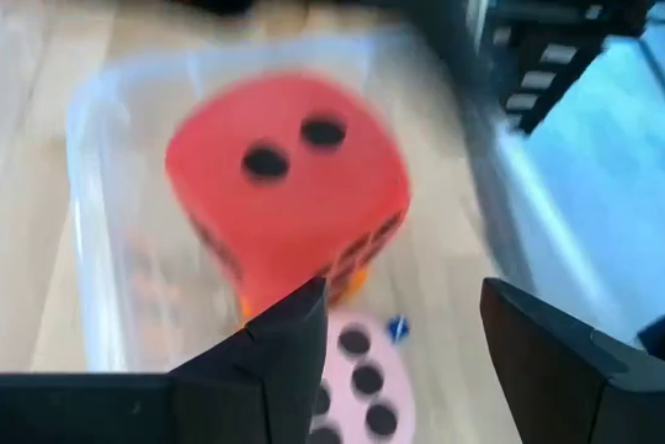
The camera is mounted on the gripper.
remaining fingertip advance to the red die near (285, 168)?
5.0 centimeters.
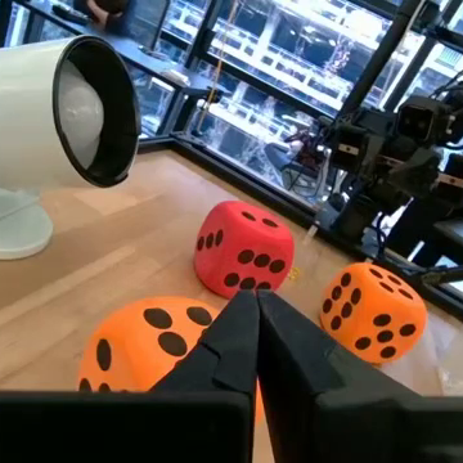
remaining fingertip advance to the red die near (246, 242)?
30.9 centimeters.
